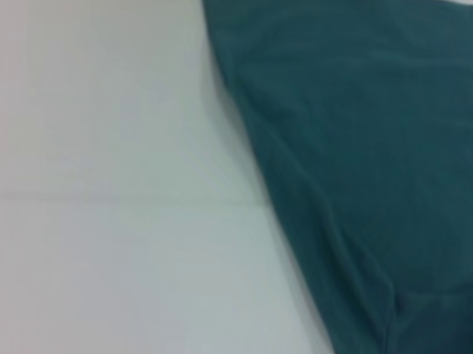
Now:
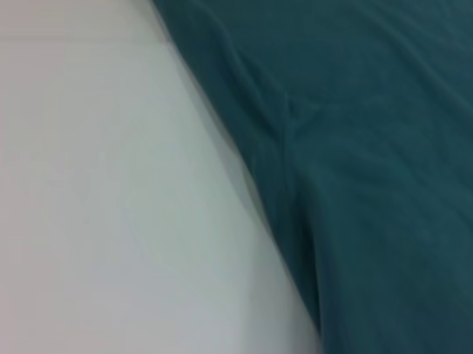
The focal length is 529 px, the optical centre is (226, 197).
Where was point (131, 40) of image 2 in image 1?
[224, 204]
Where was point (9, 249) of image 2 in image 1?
out of view
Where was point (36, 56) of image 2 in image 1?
[128, 221]
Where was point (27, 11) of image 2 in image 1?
[127, 170]
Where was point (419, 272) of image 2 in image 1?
out of view
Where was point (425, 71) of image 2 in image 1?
out of view
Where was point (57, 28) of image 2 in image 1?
[153, 189]
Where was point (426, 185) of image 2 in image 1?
out of view
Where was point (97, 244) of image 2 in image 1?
out of view
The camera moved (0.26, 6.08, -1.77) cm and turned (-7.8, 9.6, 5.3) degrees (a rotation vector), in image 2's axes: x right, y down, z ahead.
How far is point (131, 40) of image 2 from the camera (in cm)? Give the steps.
Same point in image 1: (224, 204)
Lens distortion: small
Without the rotation = (224, 204) rotated by (7.8, -9.6, -5.3) degrees = (131, 135)
Parallax in y = 135 - 40 = 95 px
Pixels from centre = 135 - 197 = -62 px
Depth = (focal length × move down - pixels from centre × move ahead) / parallax = (529 × 6.08 - (-62) × (-1.77)) / 95 = (3216.32 - 109.74) / 95 = 3106.58 / 95 = 32.7 cm
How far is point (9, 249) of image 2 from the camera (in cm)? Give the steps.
Same point in image 1: out of view, so can't triangulate
Depth by eye ≈ 22.5 cm
